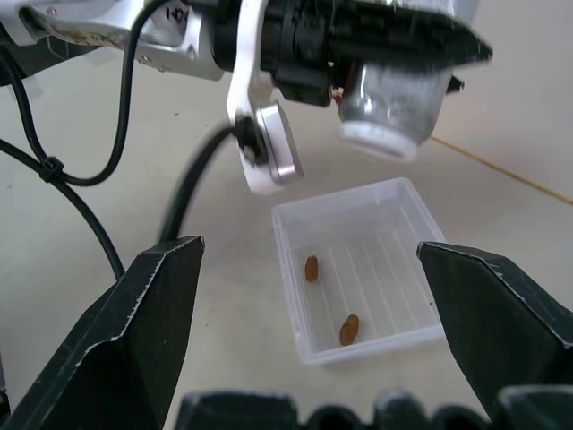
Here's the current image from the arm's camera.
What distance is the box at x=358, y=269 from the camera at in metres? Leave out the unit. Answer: 0.255
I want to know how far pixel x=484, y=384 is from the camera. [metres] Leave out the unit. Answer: 0.075
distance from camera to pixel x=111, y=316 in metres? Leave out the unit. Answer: 0.062
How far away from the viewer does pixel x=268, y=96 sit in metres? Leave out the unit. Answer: 0.186
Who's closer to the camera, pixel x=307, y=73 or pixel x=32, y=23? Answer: pixel x=307, y=73
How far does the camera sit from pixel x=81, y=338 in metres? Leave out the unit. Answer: 0.059
